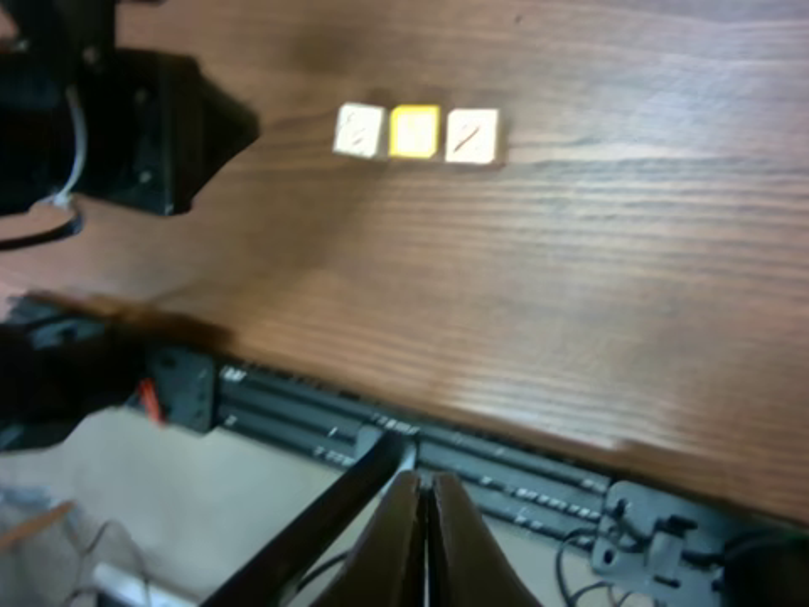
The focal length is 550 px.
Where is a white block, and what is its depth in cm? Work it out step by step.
Pixel: (358, 132)
Edge pixels: (354, 156), (363, 104)
Size in the image = √((363 - 354)² + (156 - 104)²) = 53 px
True size ≈ 3.3 cm
Distance = focal length · true size / size in the image = 550 · 3.3 / 53 = 34.2 cm
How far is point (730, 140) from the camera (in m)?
0.312
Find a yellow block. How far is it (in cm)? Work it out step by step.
Pixel: (415, 118)
Edge pixels: (414, 107), (414, 157)
Size in the image = 157 - 107 = 50 px
True size ≈ 3.1 cm
Distance = focal length · true size / size in the image = 550 · 3.1 / 50 = 34.1 cm
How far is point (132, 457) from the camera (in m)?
1.636
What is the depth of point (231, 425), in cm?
44.7
